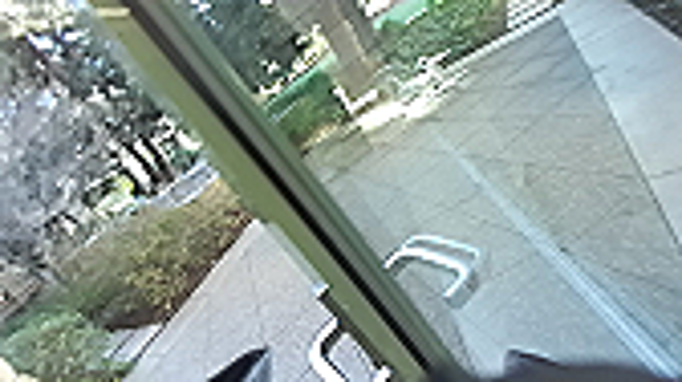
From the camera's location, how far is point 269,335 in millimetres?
1729

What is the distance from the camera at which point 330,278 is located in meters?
0.59
